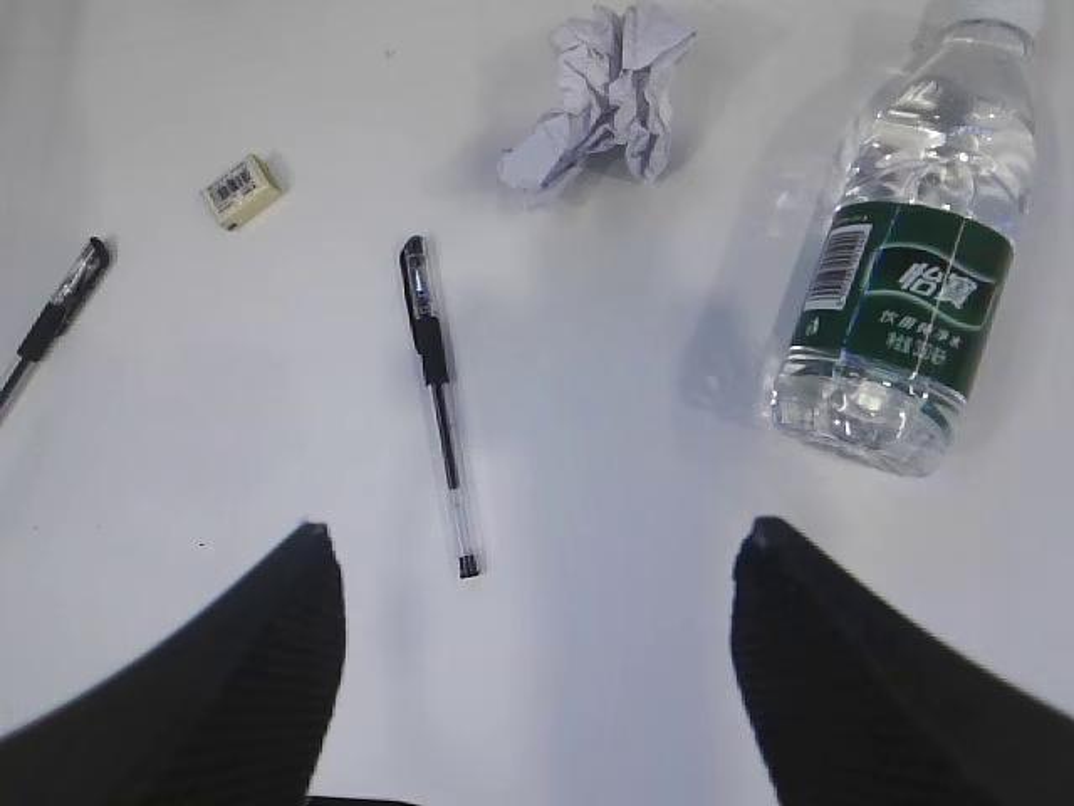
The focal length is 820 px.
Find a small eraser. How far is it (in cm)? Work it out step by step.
Location: (237, 188)
Edges: (213, 213), (269, 173)
Size in pixels = √((269 − 213)² + (213 − 173)²) = 69 px
True size ≈ 3.3 cm
Distance = focal length × true size / size in pixels = 820 × 3.3 / 69 = 39.2 cm
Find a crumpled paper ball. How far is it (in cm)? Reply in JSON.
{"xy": [604, 99], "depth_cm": 32.1}
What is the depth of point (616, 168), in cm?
36.0
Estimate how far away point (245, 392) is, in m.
0.387
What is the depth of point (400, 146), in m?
0.388
